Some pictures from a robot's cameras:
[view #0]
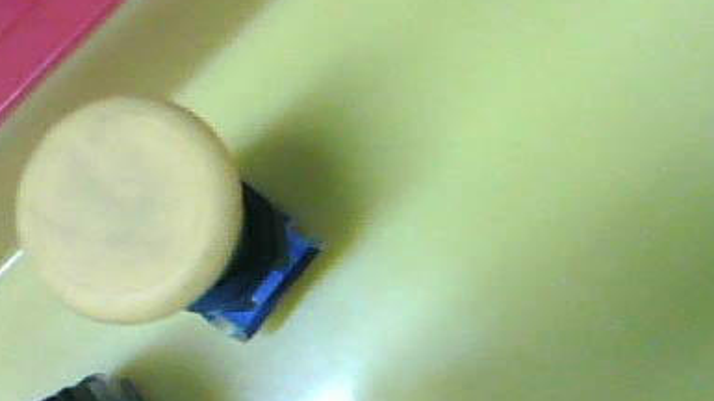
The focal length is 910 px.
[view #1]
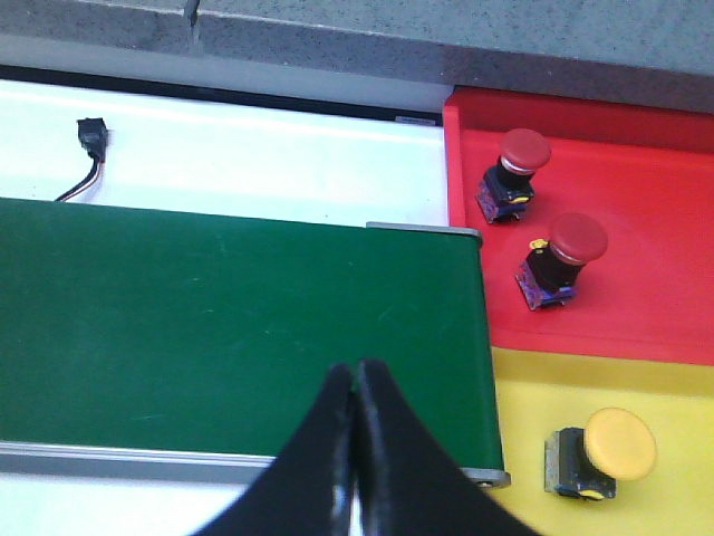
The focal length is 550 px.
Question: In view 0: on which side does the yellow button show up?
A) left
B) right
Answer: A) left

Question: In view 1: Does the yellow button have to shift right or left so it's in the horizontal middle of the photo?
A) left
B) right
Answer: A) left

